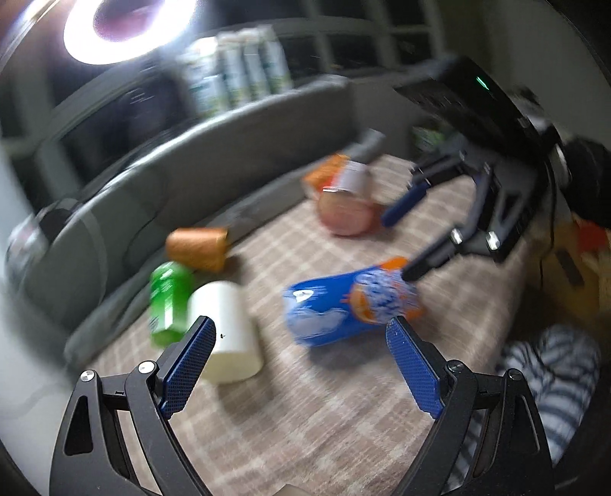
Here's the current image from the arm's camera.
Query: Tell me how far into the scene point x=358, y=237 sits, measured from the camera. Measure in m. Answer in JSON.
Result: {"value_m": 0.341}
Query: how much behind the green cup @ x=168, y=301 is the brown cup @ x=199, y=248
Measure in m. Answer in JSON.
Result: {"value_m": 0.047}
Query: camera to point x=170, y=321 distance pls
Measure in m. Answer in JSON.
Result: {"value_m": 0.242}
Query: Does point x=241, y=123 fall at a range of less than 0.6 m from the camera? Answer in JSON.
Result: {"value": true}
Query: What is the distance between the camera and point x=293, y=235 in m? Answer in JSON.
Result: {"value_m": 0.384}
Query: Is the camera closer to point x=472, y=296 than to point x=404, y=90? Answer in JSON.
Result: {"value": false}
Query: depth of the white cup @ x=227, y=336
Measure in m. Answer in JSON.
Result: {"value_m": 0.199}
